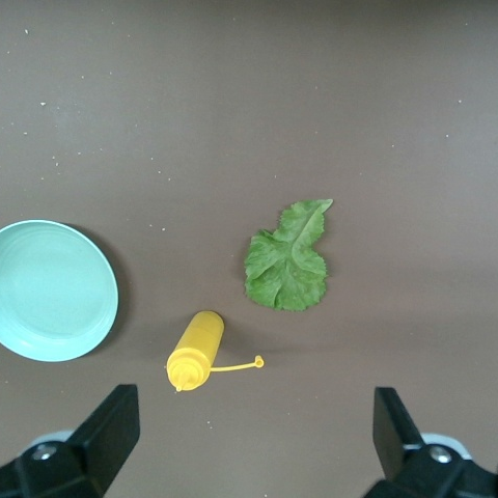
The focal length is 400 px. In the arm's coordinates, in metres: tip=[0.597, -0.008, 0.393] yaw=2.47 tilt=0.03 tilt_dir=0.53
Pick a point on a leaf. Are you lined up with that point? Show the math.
Leaf: pixel (285, 272)
Spot straight below the gripper: (279, 254)
Error right in the image ≈ 0.009 m
Error up in the image ≈ -0.024 m
Image right, in the arm's axes = (cos(yaw), sin(yaw)) = (cos(2.47), sin(2.47)) = (-0.783, 0.622)
Image up, in the arm's axes = (-sin(yaw), cos(yaw)) = (-0.622, -0.783)
Move = error right * image right + error up * image up = 0.009 * (-0.783, 0.622) + (-0.024) * (-0.622, -0.783) = (0.008, 0.024) m
New position = tip + move = (0.597, -0.008) + (0.008, 0.024) = (0.605, 0.016) m
Length of the move = sqrt(0.008^2 + 0.024^2) = 0.025 m
Lined up (within 0.02 m)? 0.025 >= 0.02, so no
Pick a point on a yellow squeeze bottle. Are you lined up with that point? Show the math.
Yellow squeeze bottle: pixel (191, 360)
Spot straight below the gripper: (279, 254)
Error right in the image ≈ -0.092 m
Error up in the image ≈ -0.093 m
Image right, in the arm's axes = (cos(yaw), sin(yaw)) = (cos(2.47), sin(2.47)) = (-0.783, 0.622)
Image up, in the arm's axes = (-sin(yaw), cos(yaw)) = (-0.622, -0.783)
Move = error right * image right + error up * image up = -0.092 * (-0.783, 0.622) + (-0.093) * (-0.622, -0.783) = (0.130, 0.016) m
New position = tip + move = (0.597, -0.008) + (0.130, 0.016) = (0.727, 0.008) m
Length of the move = sqrt(0.130^2 + 0.016^2) = 0.131 m
Lined up (within 0.02 m)? 0.131 >= 0.02, so no
